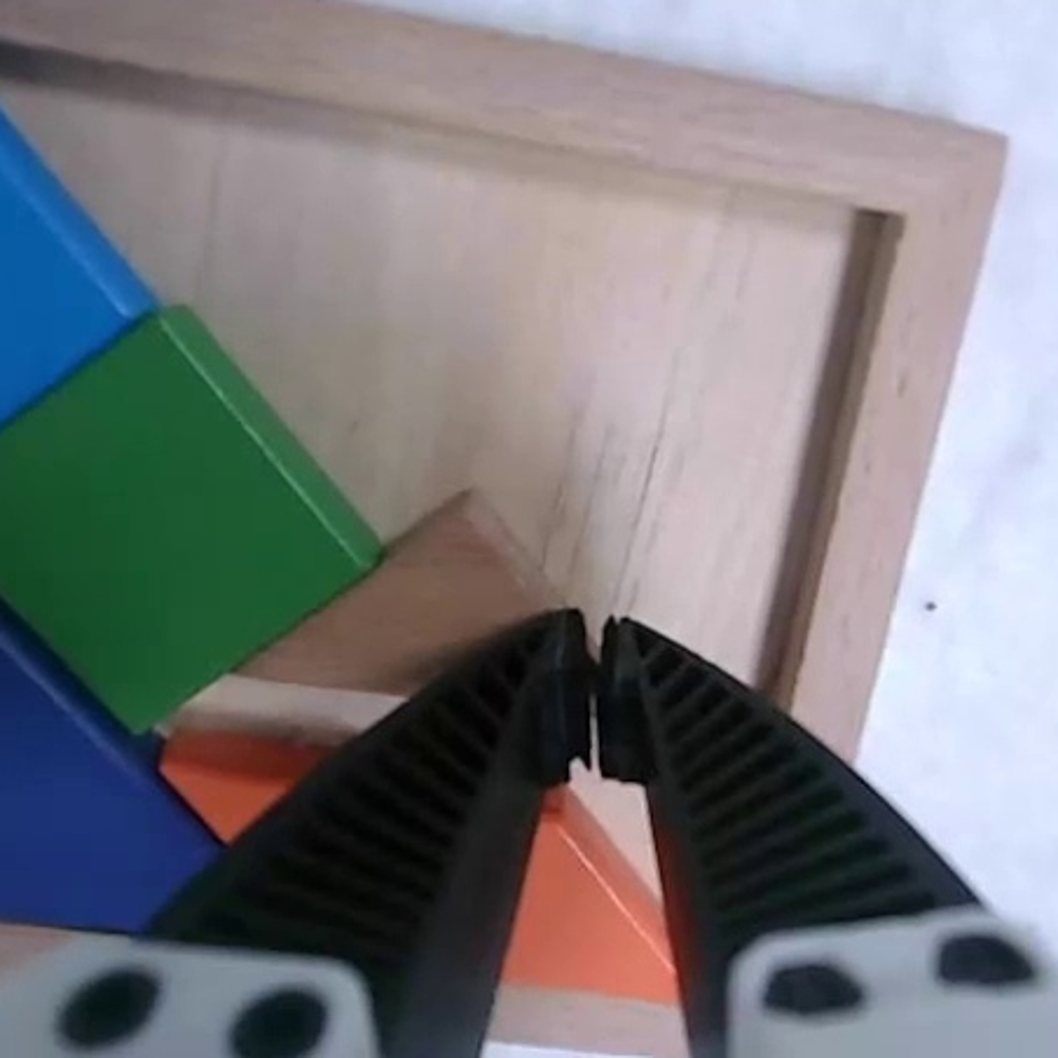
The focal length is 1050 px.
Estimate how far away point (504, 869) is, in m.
0.103
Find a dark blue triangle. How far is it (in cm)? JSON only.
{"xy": [40, 818], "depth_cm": 12.2}
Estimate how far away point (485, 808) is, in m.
0.096
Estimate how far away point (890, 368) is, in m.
0.116
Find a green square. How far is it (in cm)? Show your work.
Position in the image: (143, 513)
Edges: (46, 399), (253, 652)
Size in pixels = sqrt((253 - 46)**2 + (652 - 399)**2) = 327 px
Real size ~ 3.4 cm
Depth = focal length * real size / size in pixels = 1050 * 3.4 / 327 = 10.9 cm
